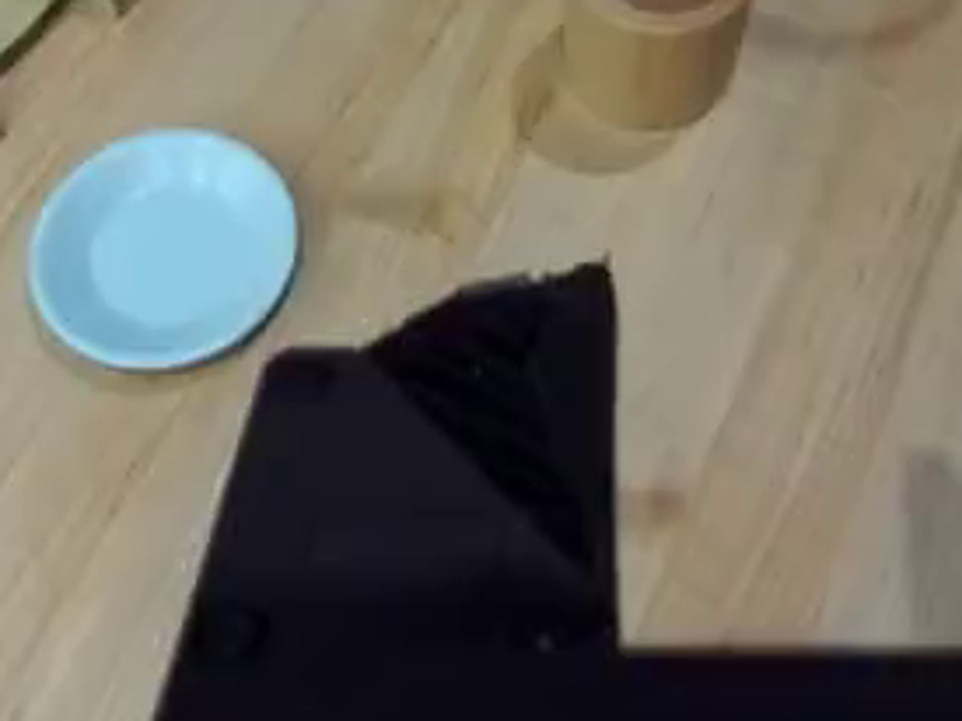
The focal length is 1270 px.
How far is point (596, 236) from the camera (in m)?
0.405
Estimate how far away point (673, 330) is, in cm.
39.2
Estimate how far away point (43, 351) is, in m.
0.378
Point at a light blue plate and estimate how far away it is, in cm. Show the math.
Position in the image: (166, 222)
Endpoints: (33, 250), (295, 250)
Span in pixels = 295 - 33 = 262 px
Physical span: about 7.8 cm
Distance = focal length * physical span / span in pixels = 1270 * 7.8 / 262 = 37.8 cm
